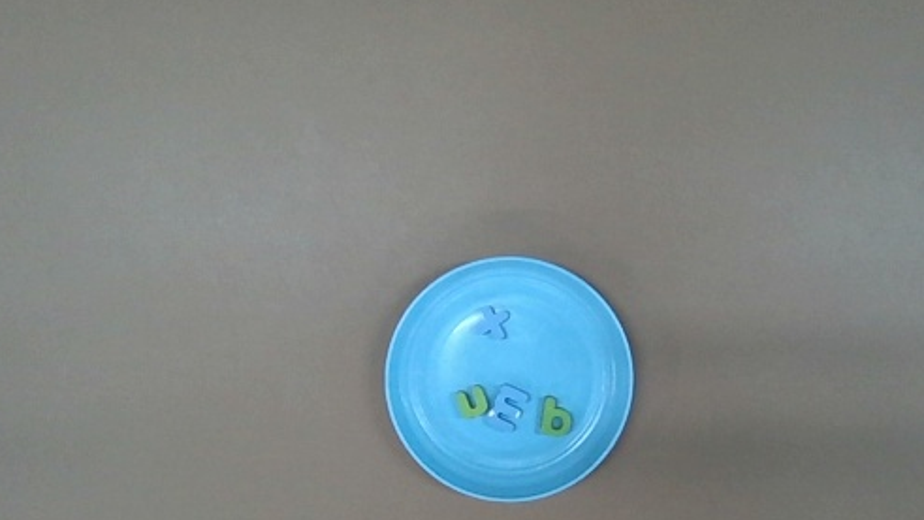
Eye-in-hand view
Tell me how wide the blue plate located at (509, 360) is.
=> 7.8 inches
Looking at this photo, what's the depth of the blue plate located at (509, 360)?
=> 23.9 inches
